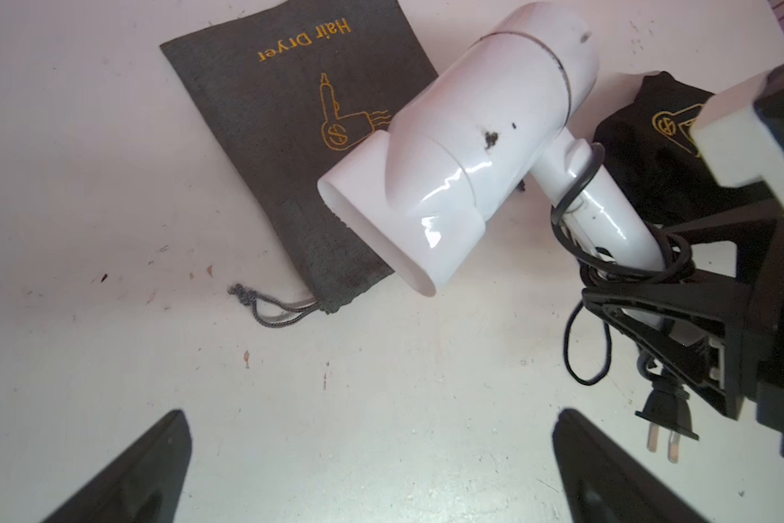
Scanning the photo from top to bottom, which of the black pouch at 299,77 or the glossy white hair dryer at 419,188 would you reach first? the black pouch
Suppose the glossy white hair dryer at 419,188 was accidentally set down in the black pouch at 299,77's spot. To return it, should it go right or left in this view? right
If a flashlight at the glossy white hair dryer at 419,188 were aimed straight at the black pouch at 299,77, which way across the photo would its beam point, left or right? left
Is it correct to say that the black pouch at 299,77 sits farther from the camera than the glossy white hair dryer at 419,188? yes
